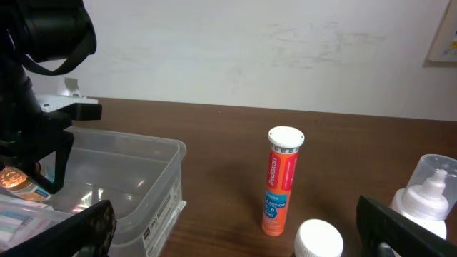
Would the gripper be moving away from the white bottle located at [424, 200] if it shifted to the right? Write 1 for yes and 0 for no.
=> 0
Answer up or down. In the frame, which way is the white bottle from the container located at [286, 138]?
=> Down.
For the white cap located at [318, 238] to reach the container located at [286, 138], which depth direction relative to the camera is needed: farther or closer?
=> Farther.
